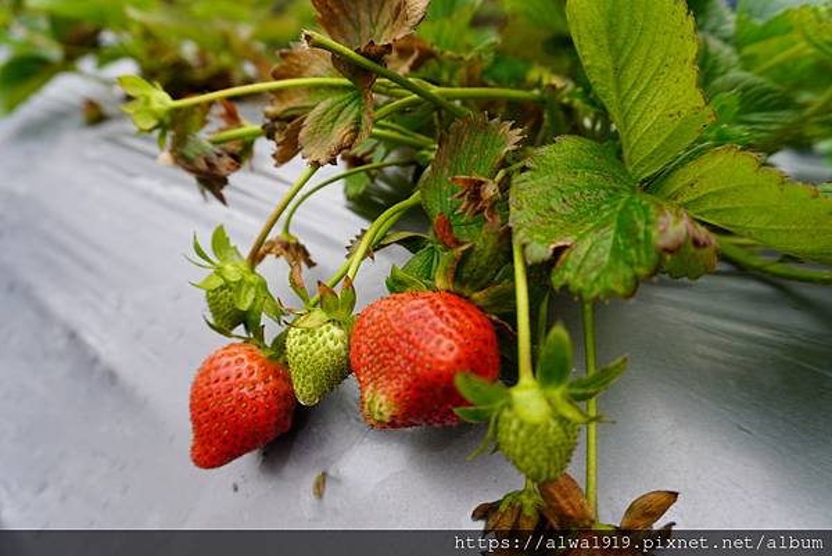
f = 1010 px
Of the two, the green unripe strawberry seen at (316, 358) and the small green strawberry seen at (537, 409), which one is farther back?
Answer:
the green unripe strawberry
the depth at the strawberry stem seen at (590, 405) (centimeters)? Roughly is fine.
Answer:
~25cm
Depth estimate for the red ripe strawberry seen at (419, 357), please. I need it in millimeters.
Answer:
~245mm
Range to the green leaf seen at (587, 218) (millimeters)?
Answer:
~249mm
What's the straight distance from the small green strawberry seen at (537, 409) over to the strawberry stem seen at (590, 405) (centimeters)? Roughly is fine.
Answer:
~3cm
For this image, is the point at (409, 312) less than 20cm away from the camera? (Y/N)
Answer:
N
